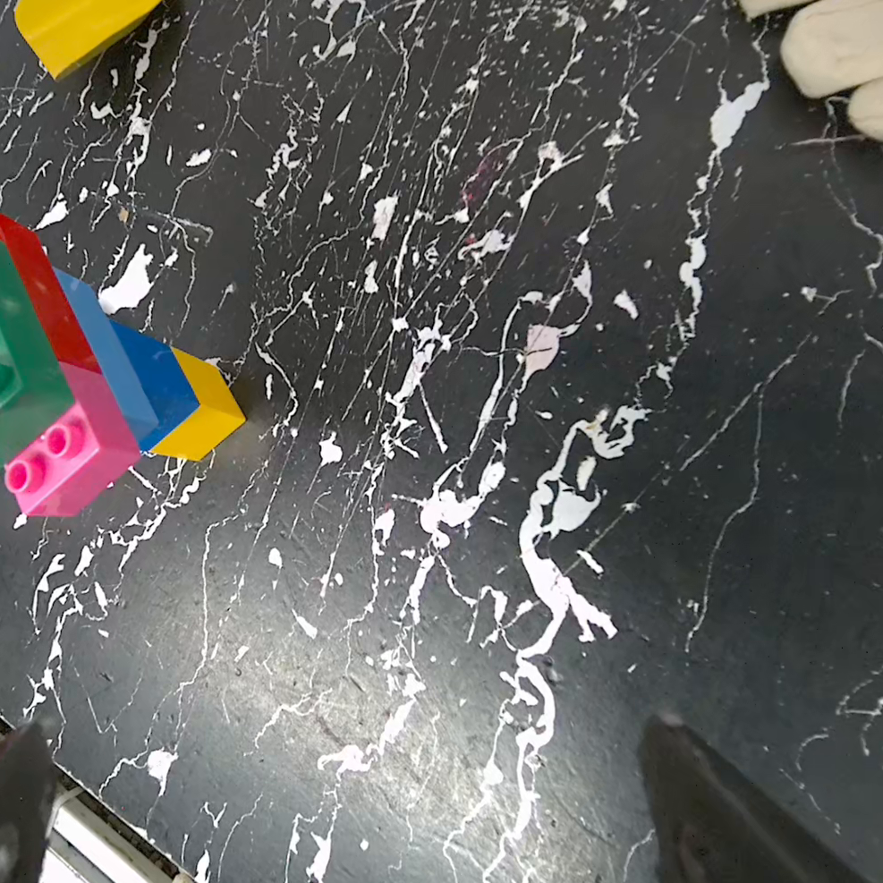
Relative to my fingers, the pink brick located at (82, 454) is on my left.
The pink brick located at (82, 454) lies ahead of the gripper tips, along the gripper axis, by 3.4 in.
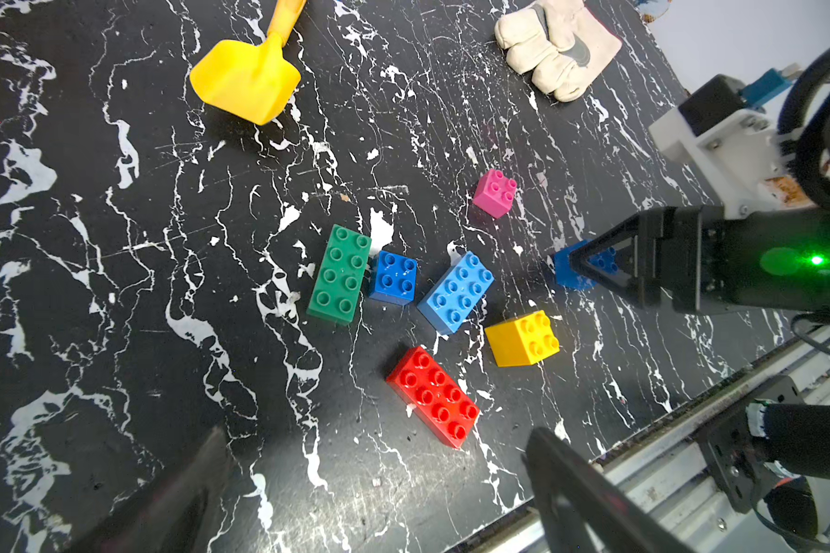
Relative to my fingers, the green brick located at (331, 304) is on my left.
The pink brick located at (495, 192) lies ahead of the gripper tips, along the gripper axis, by 8.9 in.
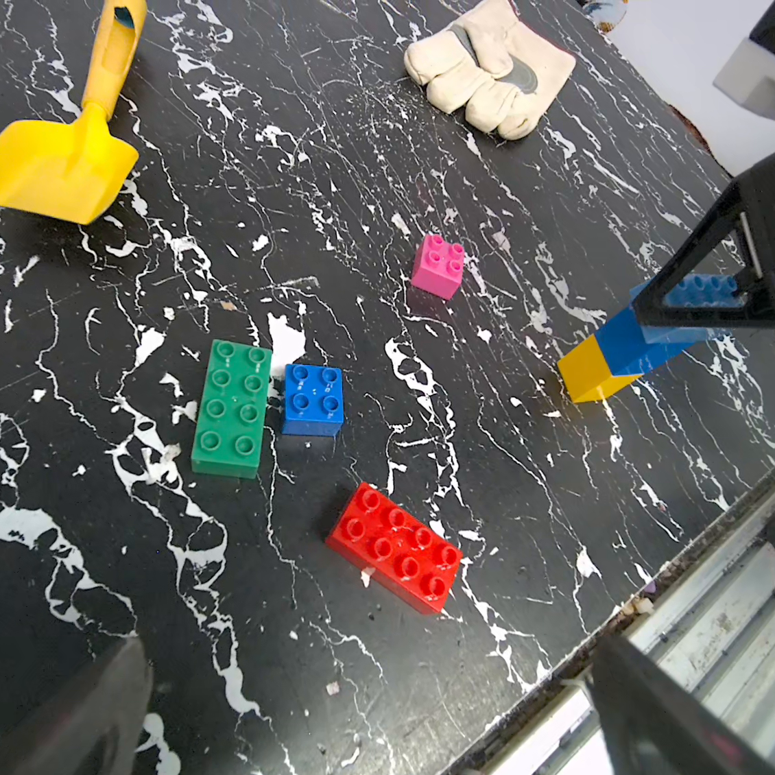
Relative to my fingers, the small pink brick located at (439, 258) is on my right.
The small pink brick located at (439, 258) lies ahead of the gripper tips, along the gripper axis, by 10.3 in.
